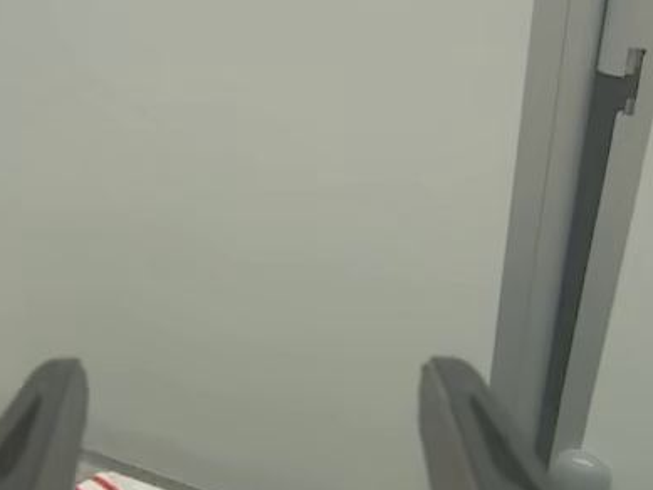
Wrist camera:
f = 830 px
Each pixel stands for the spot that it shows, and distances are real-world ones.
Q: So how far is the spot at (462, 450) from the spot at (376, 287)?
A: ~484 millimetres.
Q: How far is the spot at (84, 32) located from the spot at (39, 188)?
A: ~147 millimetres.
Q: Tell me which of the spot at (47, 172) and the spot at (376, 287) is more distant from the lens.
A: The spot at (47, 172).
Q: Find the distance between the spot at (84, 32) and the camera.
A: ~594 millimetres.
